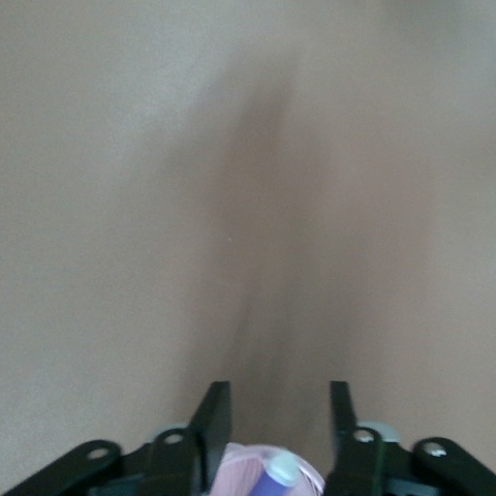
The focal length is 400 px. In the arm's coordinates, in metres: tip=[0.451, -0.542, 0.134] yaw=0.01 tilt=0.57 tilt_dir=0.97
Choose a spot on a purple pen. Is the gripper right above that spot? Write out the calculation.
Purple pen: at (282, 476)
Spot straight below the gripper: (216, 406)
Error right in the image ≈ 0.018 m
Error up in the image ≈ -0.034 m
Image right, in the arm's axes = (cos(yaw), sin(yaw)) = (cos(0.01), sin(0.01)) = (1.000, 0.010)
Image up, in the arm's axes = (-sin(yaw), cos(yaw)) = (-0.010, 1.000)
Move = error right × image right + error up × image up = 0.018 × (1.000, 0.010) + (-0.034) × (-0.010, 1.000) = (0.018, -0.034) m
New position = tip + move = (0.451, -0.542) + (0.018, -0.034) = (0.469, -0.576) m
Distance to move = √(0.018² + (-0.034)²) = 0.038 m
Lined up (within 0.02 m)? 0.038 ≥ 0.02, so no
